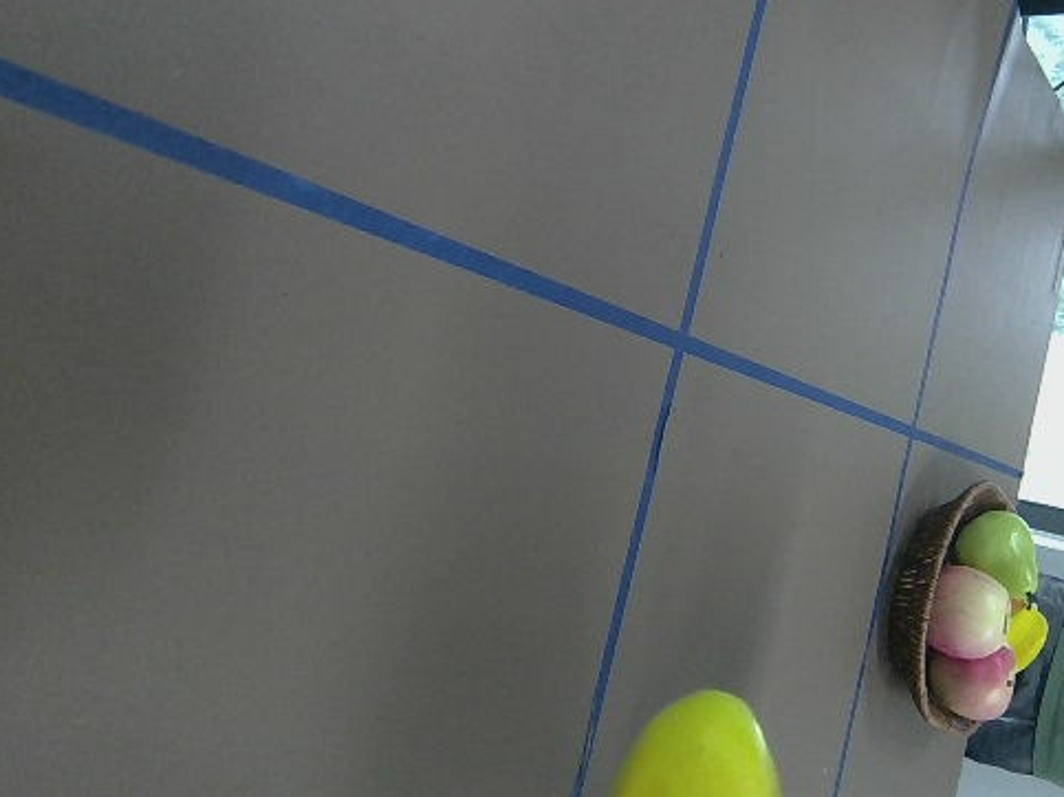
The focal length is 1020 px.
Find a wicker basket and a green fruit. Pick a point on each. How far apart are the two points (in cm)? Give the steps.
Wicker basket: pixel (926, 553), depth ≈ 90.6 cm
Green fruit: pixel (994, 542), depth ≈ 95.6 cm
Difference in the image plane ≈ 8.0 cm
Depth difference = 95.6 − 90.6 = 5.0 cm
Total distance = √(difference in the image plane² + depth difference²) = √(8.0² + 5.0²) = 9.4 cm
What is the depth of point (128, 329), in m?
0.321
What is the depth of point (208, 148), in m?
0.333
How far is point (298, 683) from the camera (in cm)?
39.6
